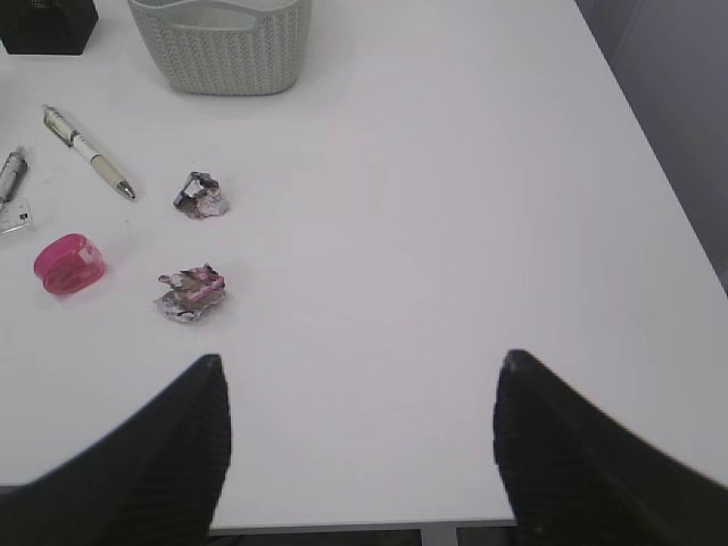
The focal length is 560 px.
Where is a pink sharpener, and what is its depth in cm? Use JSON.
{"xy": [69, 264], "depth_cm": 36.9}
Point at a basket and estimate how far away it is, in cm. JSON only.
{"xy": [213, 46], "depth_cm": 47.1}
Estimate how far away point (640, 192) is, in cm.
46.7
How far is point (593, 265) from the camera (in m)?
0.420
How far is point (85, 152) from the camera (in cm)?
46.3
